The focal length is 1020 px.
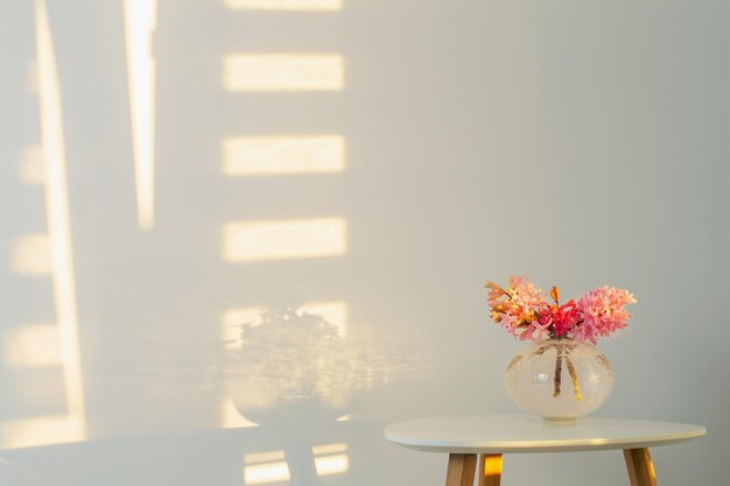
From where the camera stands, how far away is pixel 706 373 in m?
3.32

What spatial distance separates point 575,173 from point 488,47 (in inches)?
19.0

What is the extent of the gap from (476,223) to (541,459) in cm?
75

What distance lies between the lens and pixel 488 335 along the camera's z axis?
3.06 m

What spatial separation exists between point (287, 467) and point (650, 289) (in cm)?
130

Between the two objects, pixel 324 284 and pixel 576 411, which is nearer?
pixel 576 411

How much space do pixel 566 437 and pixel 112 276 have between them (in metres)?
1.27

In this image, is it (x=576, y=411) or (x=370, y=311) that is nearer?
(x=576, y=411)

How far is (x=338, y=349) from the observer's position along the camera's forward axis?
2920mm

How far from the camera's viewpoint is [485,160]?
122 inches

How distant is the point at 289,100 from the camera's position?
9.61 ft

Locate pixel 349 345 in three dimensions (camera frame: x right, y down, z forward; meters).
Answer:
(-0.05, 0.30, 2.93)

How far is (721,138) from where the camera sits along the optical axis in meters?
3.40

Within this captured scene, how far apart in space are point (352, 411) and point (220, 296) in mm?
508

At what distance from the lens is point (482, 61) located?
3133mm

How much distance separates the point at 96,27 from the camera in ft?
9.12

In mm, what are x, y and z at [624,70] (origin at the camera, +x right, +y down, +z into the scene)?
(843, -561, 3301)

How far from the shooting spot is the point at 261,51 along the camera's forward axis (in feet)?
9.55

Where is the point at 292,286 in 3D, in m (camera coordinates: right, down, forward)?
(-0.21, 0.12, 2.89)

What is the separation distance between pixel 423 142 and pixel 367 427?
0.86m
